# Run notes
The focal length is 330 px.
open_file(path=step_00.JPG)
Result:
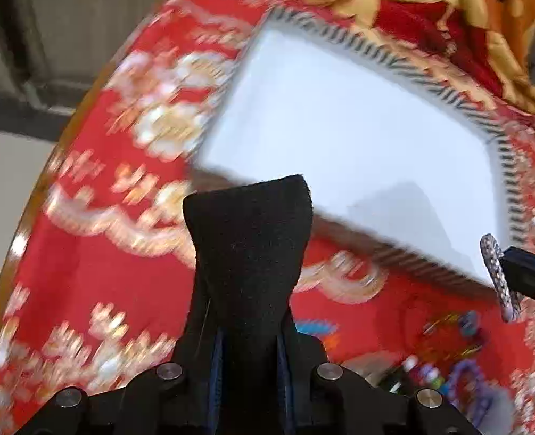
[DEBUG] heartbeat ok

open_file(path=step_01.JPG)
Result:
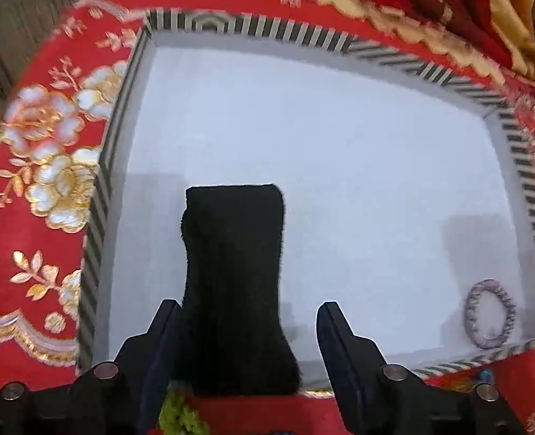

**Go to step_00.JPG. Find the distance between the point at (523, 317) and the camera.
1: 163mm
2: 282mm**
2: 282mm

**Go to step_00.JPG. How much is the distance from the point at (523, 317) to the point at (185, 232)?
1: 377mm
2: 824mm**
1: 377mm

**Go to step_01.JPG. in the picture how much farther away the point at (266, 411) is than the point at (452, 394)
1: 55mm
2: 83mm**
2: 83mm

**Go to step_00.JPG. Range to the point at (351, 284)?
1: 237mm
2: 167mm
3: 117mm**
1: 237mm

